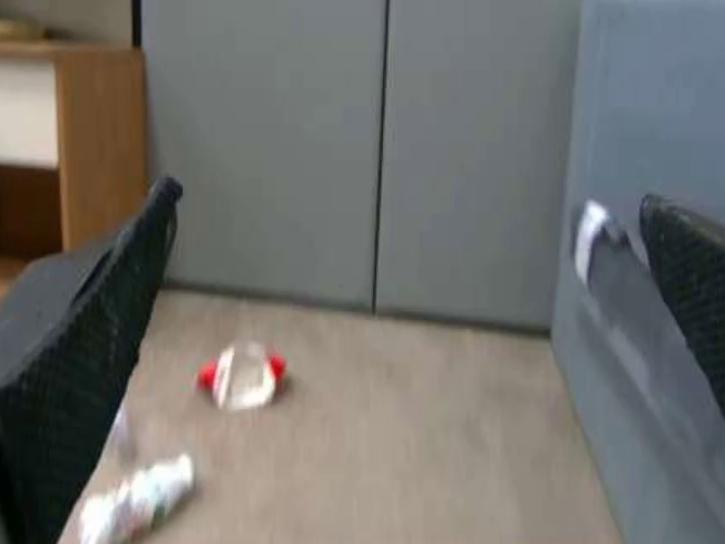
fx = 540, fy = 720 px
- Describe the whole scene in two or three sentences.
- A blurry view looks between two dark, textured gripper fingers toward a beige floor and grey panels. On the floor lie a clear and red item and a whitish bottle-like object. Part of a wooden piece of furniture is visible on the left, and a blue-grey surface stands on the right.
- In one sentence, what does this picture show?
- It shows a gripper's view of a few small items lying on a beige floor in front of grey panels.
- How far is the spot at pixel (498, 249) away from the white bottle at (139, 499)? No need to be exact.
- Around 80 centimetres.
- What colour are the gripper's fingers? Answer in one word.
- Black
